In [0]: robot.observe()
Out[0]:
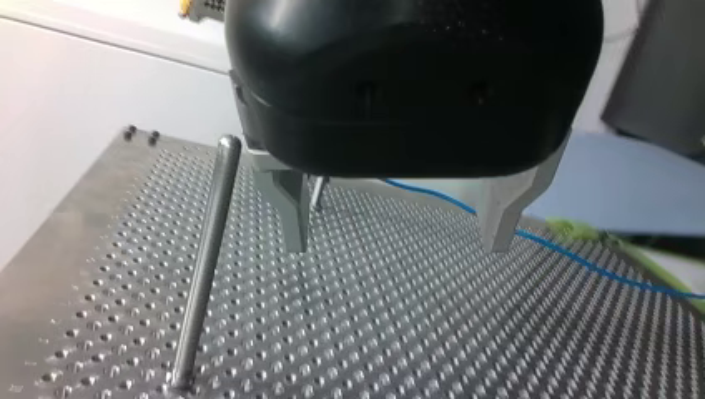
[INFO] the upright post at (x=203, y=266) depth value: 280 mm.
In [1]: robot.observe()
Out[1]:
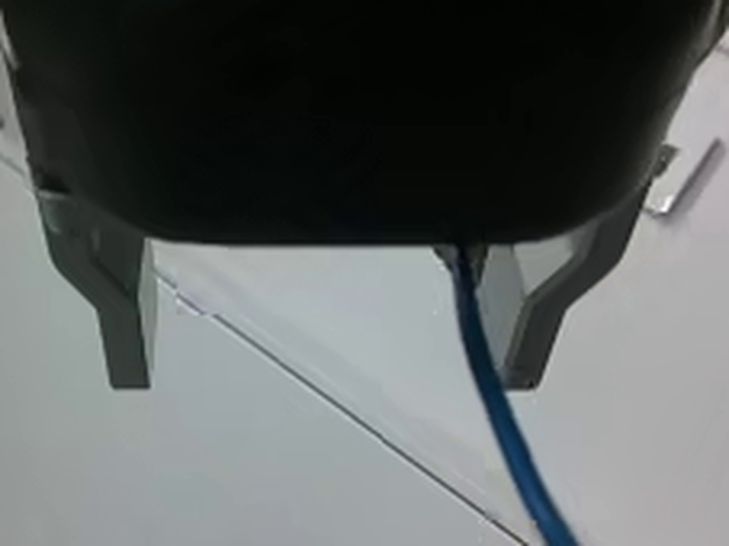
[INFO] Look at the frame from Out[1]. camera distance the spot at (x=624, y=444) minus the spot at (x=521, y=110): 1194 mm.
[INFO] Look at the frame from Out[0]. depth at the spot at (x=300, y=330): 394 mm.
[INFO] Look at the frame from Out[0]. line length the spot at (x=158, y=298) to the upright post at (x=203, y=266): 122 mm.
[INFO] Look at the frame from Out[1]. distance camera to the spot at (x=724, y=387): 1254 mm.
